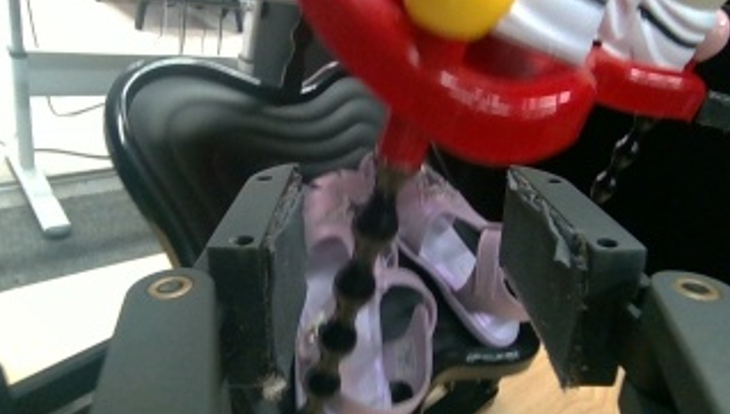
Work out how far the spot at (202, 138) is from the spot at (131, 122). (Unit: mm) Use a full sentence.
=> In the real scene, the spot at (202, 138) and the spot at (131, 122) are separated by 43 mm, point to point.
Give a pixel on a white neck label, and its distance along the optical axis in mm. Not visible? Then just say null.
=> null
